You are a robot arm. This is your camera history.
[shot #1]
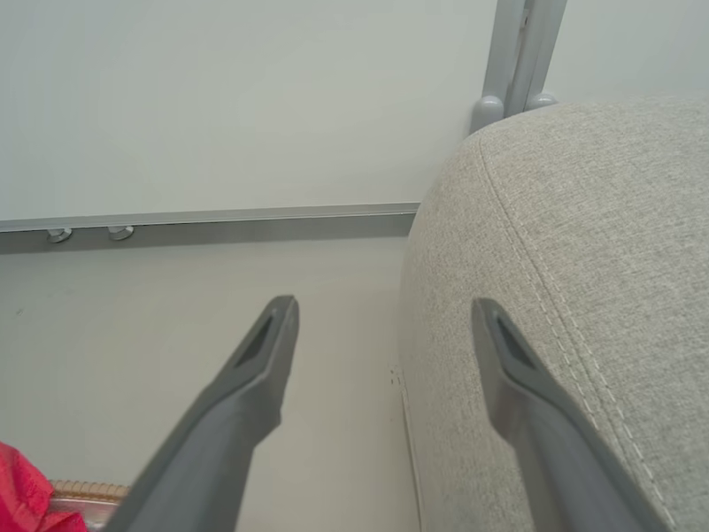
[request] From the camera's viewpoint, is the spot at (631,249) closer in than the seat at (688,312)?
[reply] no
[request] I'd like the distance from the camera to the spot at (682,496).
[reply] The camera is 116 millimeters from the spot at (682,496).
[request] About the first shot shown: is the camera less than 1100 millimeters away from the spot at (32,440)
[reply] yes
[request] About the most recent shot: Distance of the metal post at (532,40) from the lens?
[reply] Close to 539 millimeters.
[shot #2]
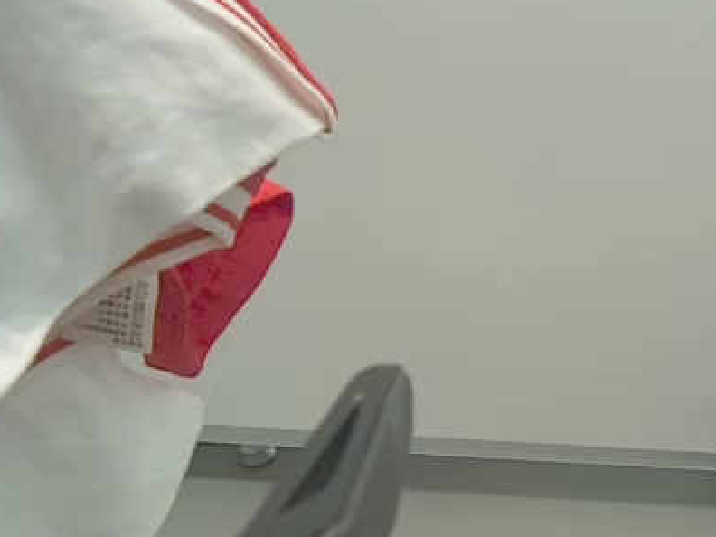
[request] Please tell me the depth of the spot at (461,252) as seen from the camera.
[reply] Looks like 768 millimeters.
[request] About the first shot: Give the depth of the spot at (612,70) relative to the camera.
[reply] Roughly 559 millimeters from the viewpoint.
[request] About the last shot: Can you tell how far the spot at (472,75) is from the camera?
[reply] I'd estimate 708 millimeters.
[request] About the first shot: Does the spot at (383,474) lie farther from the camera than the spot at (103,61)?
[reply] no
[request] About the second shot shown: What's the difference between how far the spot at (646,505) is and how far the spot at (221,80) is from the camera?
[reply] by 633 millimeters
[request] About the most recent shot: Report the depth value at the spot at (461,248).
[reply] The camera is 766 millimeters from the spot at (461,248).
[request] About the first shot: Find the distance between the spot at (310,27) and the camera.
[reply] The spot at (310,27) sits about 526 millimeters away.
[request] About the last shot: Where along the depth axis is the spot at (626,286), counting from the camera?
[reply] It's about 738 millimeters away.
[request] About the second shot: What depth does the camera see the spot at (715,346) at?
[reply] 736 millimeters from the camera.
